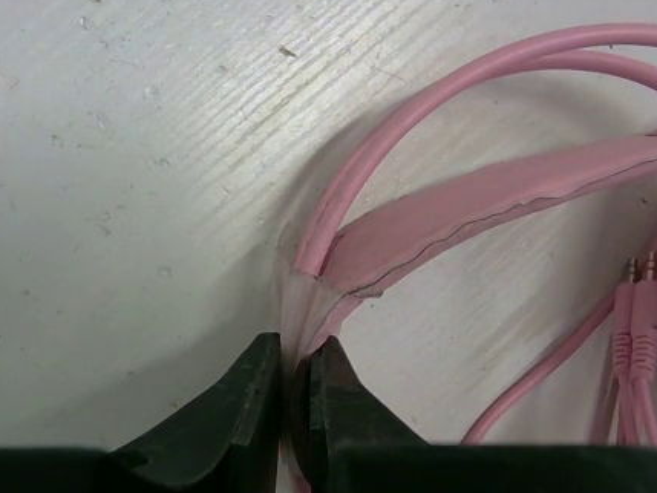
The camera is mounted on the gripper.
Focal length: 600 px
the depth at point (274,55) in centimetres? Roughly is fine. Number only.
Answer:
16
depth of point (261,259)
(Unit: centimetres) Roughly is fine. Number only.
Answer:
16
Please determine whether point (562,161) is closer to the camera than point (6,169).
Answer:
No
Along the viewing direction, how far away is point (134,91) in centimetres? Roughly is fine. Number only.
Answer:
15
